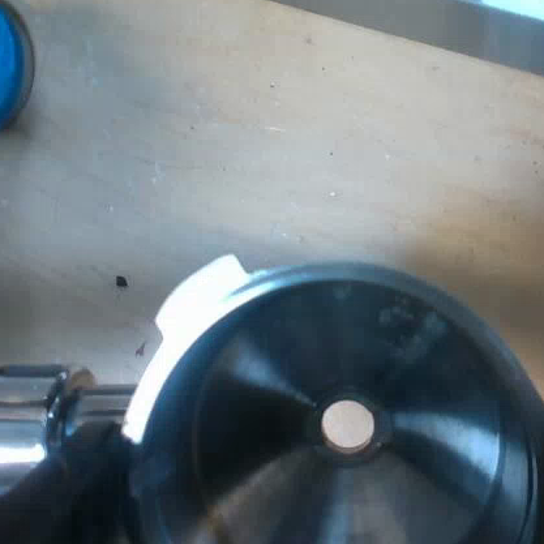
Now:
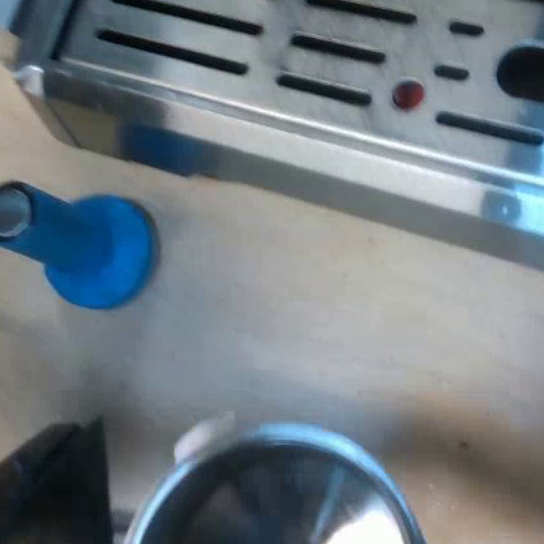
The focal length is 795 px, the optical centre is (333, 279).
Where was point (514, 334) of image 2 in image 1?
[491, 157]
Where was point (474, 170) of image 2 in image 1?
out of view
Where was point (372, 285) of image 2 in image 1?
[311, 99]
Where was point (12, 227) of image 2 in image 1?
out of view
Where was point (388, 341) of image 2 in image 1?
[333, 171]
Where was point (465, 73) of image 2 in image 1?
out of view
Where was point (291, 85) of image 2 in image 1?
out of view
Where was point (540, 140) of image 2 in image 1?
out of view
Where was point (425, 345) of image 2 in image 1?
[380, 174]
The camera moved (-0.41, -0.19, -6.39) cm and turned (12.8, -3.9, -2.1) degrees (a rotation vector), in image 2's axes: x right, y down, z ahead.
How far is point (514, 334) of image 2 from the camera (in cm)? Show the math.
Match in image 1: (491, 157)
Lens distortion: small
Corrected for the turn = (491, 157) rotated by (-12.8, 3.9, 2.1) degrees = (548, 342)
Parallax in x = 548 − 514 = 34 px
Pixels from centre = 548 − 333 = 215 px
Depth = (focal length × move right − pixels from centre × move ahead) / parallax = (795 × (-0.41) − 215 × (-6.39)) / 34 = (-325.95 − (-1373.85)) / 34 = 1047.9 / 34 = 30.8 cm
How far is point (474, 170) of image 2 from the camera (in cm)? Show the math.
Match in image 1: out of view, so can't triangulate
Estimated depth ≈ 26.3 cm
